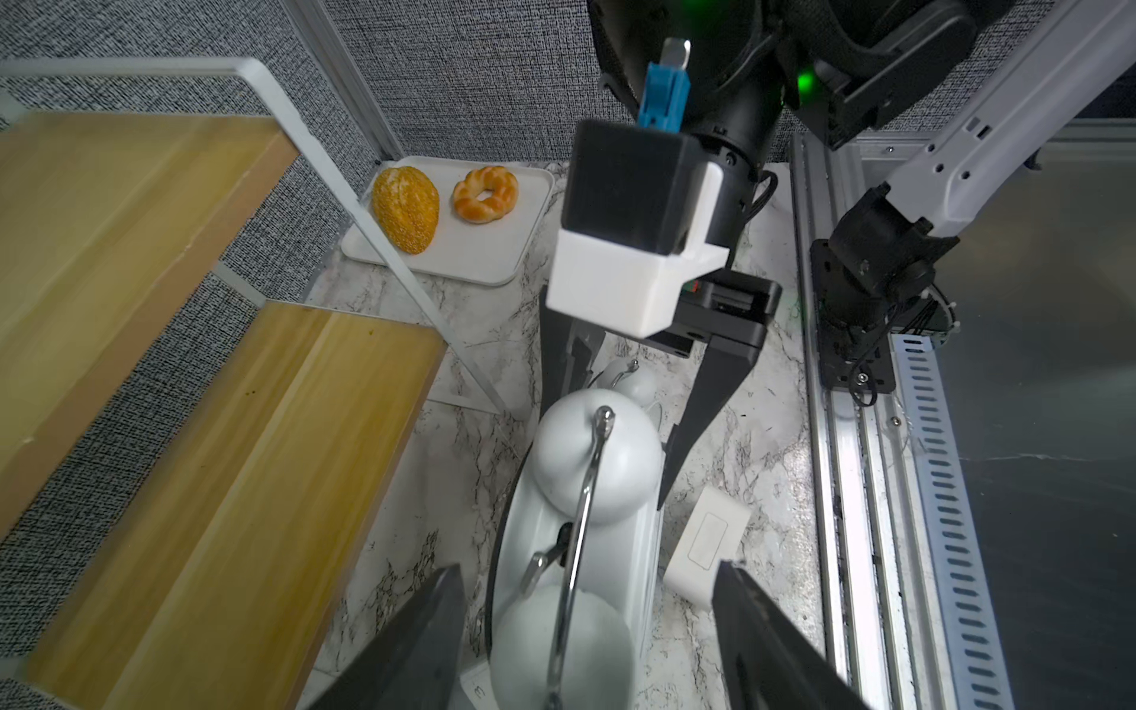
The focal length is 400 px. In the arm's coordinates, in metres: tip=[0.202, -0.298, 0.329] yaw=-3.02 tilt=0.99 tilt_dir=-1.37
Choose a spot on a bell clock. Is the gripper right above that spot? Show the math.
Bell clock: pixel (621, 467)
Spot straight below the gripper: (620, 596)
Offset right in the image ≈ 0.010 m
Offset up in the image ≈ 0.035 m
Image right, in the arm's axes = (cos(yaw), sin(yaw)) = (cos(-3.02), sin(-3.02)) = (-0.993, -0.121)
Image up, in the arm's axes = (-sin(yaw), cos(yaw)) = (0.121, -0.993)
Move = offset right × image right + offset up × image up = 0.010 × (-0.993, -0.121) + 0.035 × (0.121, -0.993) = (-0.006, -0.036) m
Goal = tip + move = (0.202, -0.298) + (-0.006, -0.036) = (0.196, -0.334) m
Distance to move = √((-0.006)² + (-0.036)²) = 0.036 m
Lined up (within 0.02 m)? 0.036 ≥ 0.02, so no
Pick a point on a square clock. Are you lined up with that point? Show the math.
Square clock: pixel (707, 542)
Spot straight below the gripper: (620, 596)
Offset right in the image ≈ 0.071 m
Offset up in the image ≈ 0.034 m
Image right, in the arm's axes = (cos(yaw), sin(yaw)) = (cos(-3.02), sin(-3.02)) = (-0.993, -0.121)
Image up, in the arm's axes = (-sin(yaw), cos(yaw)) = (0.121, -0.993)
Move = offset right × image right + offset up × image up = 0.071 × (-0.993, -0.121) + 0.034 × (0.121, -0.993) = (-0.066, -0.042) m
Goal = tip + move = (0.202, -0.298) + (-0.066, -0.042) = (0.136, -0.340) m
Distance to move = √((-0.066)² + (-0.042)²) = 0.078 m
Lined up (within 0.02 m)? 0.078 ≥ 0.02, so no
